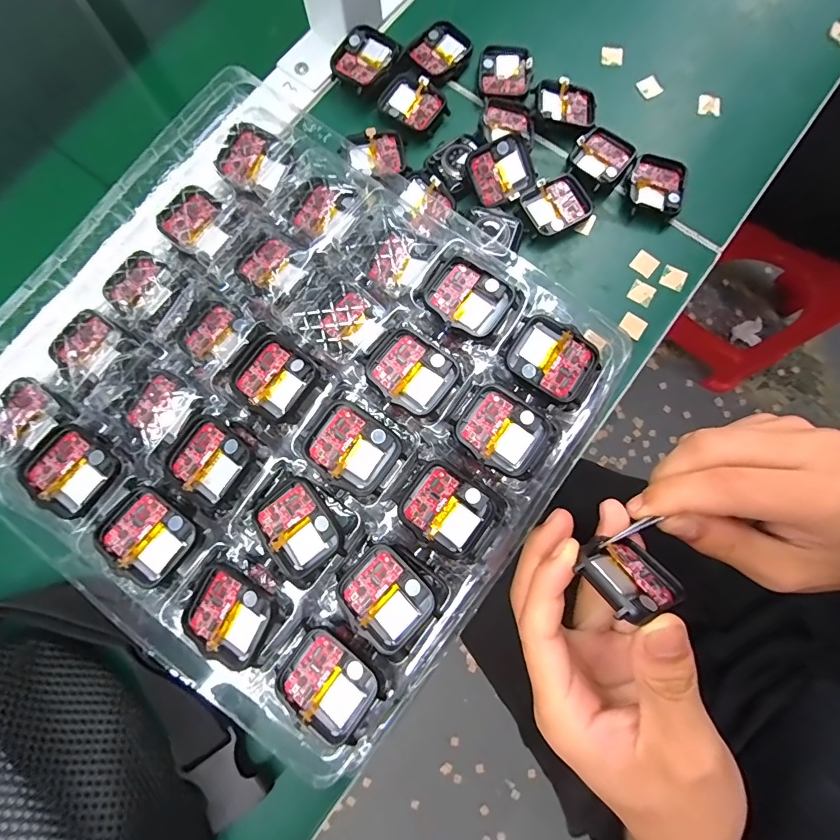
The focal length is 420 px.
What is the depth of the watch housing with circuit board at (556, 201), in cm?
28.8
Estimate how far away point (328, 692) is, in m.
0.193
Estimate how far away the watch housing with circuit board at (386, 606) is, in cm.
20.6
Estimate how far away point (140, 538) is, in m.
0.207
